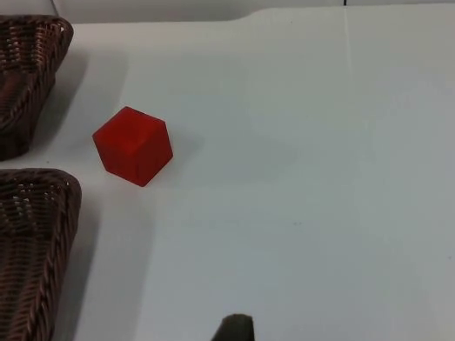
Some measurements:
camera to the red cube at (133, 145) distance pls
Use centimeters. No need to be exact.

The depth is 50 cm.

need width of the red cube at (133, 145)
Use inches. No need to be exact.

The red cube at (133, 145): about 3 in.

